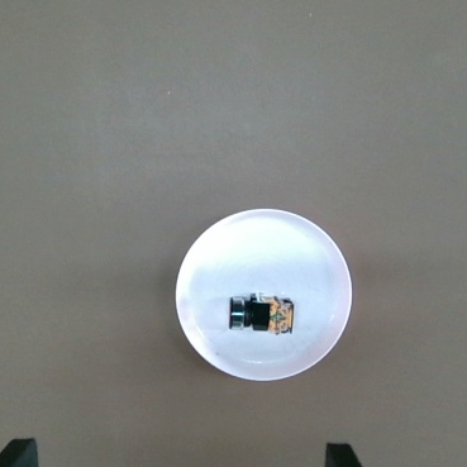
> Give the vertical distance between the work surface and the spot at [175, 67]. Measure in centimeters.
0.0
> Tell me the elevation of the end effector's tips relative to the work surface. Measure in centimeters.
37.4
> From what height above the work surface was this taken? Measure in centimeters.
52.6
